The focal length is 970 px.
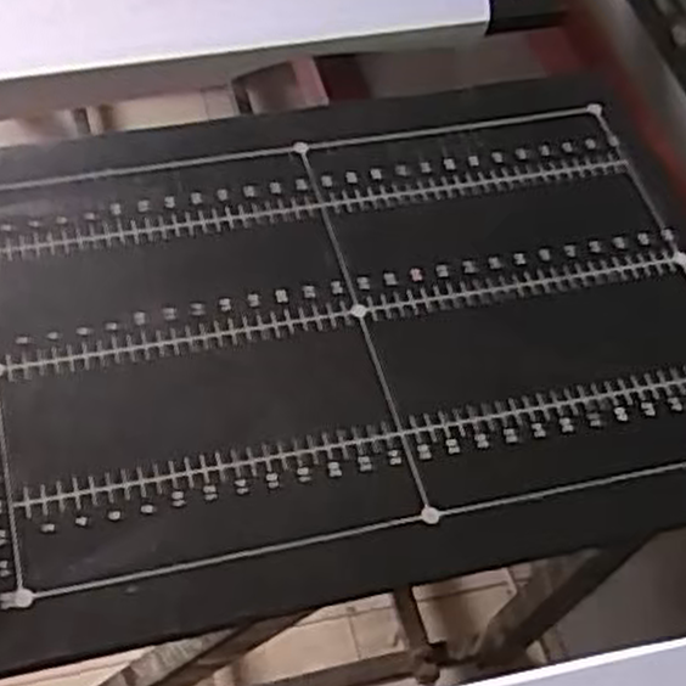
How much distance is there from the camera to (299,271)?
70.4 cm

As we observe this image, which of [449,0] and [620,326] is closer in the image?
[620,326]

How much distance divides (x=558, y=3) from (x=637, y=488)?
1.609 feet

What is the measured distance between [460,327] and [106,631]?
0.323m

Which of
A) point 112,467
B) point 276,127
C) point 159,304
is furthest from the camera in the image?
point 276,127

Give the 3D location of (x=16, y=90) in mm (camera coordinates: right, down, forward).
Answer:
(-273, -209, 806)

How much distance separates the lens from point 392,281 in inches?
27.98

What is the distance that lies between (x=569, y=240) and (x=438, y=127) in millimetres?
146

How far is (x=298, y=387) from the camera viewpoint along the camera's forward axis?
25.41 inches

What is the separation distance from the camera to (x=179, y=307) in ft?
2.208

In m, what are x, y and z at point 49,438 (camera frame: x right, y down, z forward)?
(-0.190, 0.062, 0.612)

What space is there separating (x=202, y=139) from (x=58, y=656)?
1.353 feet

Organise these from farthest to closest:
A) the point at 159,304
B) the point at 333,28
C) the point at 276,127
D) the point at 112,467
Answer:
the point at 333,28
the point at 276,127
the point at 159,304
the point at 112,467

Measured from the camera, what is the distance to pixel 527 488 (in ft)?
2.074

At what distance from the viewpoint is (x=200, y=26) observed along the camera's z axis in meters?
0.837

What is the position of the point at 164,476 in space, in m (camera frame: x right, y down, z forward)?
(-0.112, 0.084, 0.599)

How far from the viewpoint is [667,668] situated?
1.896 feet

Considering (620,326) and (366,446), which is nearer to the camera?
(366,446)

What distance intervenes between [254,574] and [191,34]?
48.1 centimetres

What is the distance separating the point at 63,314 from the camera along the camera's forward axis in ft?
2.165

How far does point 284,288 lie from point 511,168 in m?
0.229

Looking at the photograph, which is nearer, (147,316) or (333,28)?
(147,316)

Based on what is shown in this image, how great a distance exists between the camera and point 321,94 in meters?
0.886
